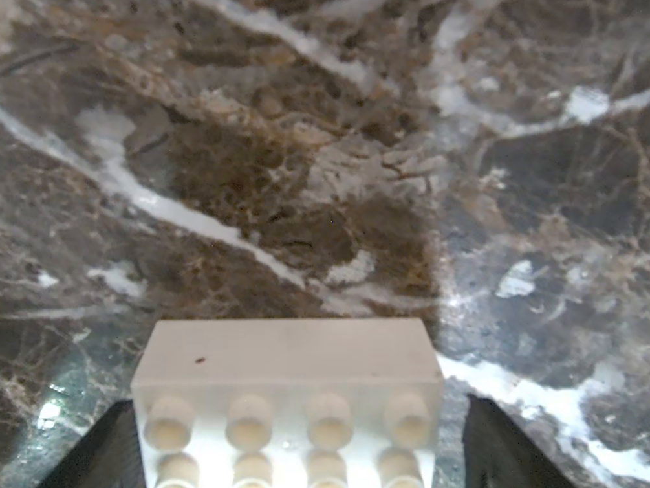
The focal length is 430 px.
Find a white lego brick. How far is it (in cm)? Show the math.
Pixel: (282, 410)
Edges: (136, 417), (438, 412)
Span in pixels = sqrt((438 - 136)^2 + (417 - 412)^2) = 302 px
Real span: about 6.2 cm
Depth = focal length * real span / span in pixels = 430 * 6.2 / 302 = 8.8 cm
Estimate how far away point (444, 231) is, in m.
0.098
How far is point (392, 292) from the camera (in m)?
0.103
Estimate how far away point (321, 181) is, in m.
0.094
